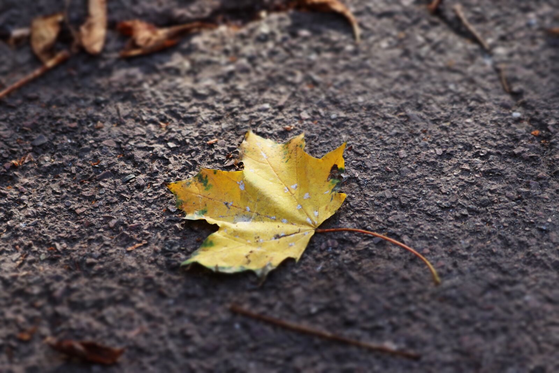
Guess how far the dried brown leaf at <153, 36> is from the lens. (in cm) Approximately 49.3 cm.
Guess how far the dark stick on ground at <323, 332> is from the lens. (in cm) Approximately 32.9 cm.
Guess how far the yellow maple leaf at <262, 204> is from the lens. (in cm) Approximately 37.1 cm.
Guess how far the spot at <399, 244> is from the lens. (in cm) Approximately 36.2 cm.
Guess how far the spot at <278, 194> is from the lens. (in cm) Approximately 37.5 cm.
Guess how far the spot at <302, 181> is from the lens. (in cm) Approximately 38.0 cm.
